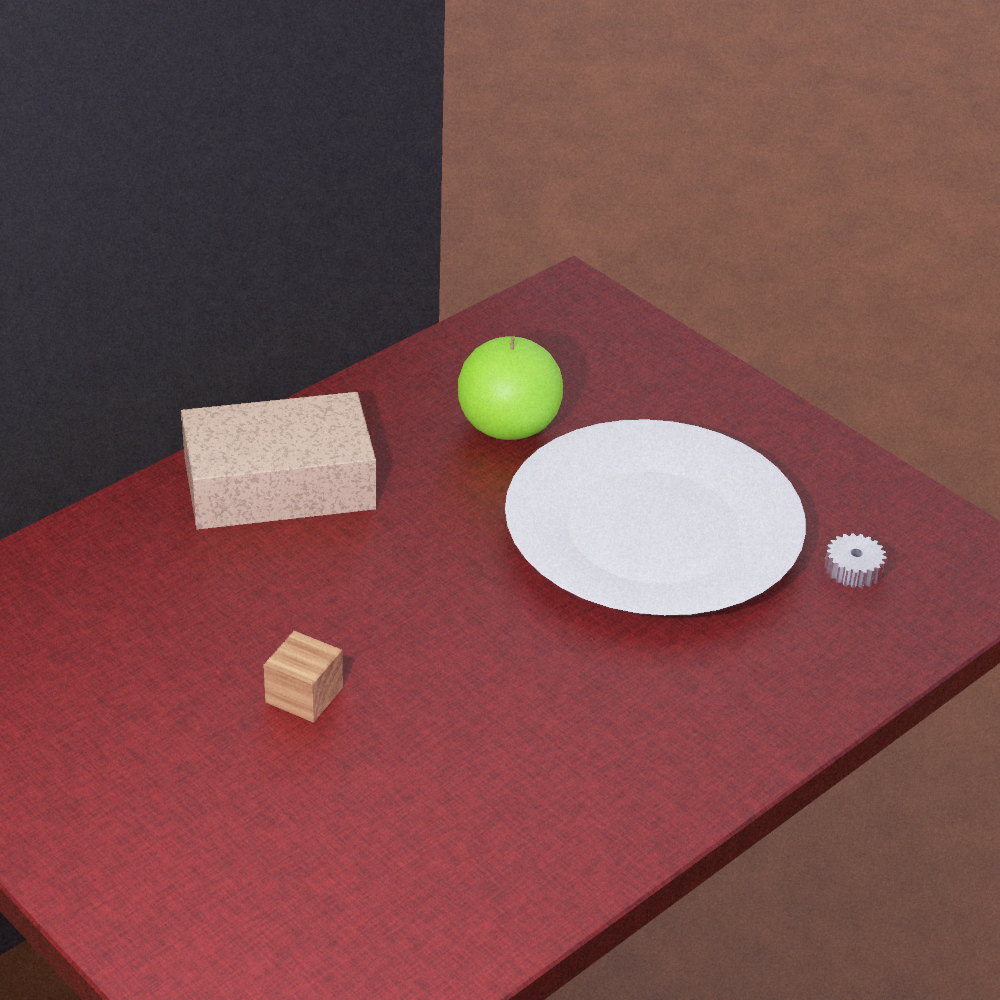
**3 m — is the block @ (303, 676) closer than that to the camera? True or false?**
True

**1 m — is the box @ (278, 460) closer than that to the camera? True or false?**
False

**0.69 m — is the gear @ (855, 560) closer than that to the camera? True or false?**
False

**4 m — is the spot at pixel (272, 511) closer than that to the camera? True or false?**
True

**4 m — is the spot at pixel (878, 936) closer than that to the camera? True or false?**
True

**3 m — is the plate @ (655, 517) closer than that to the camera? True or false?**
True

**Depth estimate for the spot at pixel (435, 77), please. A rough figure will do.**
1.9 m, roughly.

